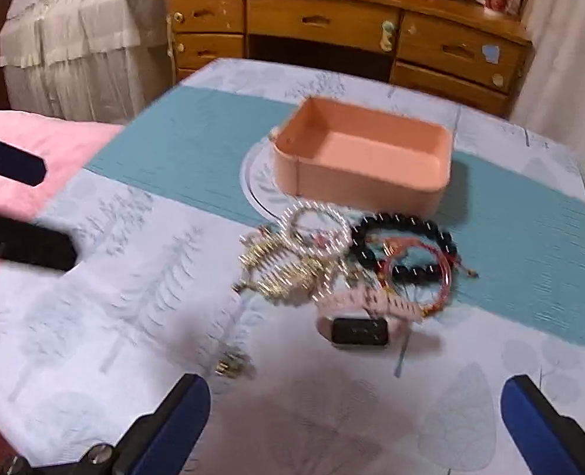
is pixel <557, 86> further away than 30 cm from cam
yes
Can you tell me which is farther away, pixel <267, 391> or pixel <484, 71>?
pixel <484, 71>
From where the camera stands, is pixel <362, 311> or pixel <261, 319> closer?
pixel <362, 311>
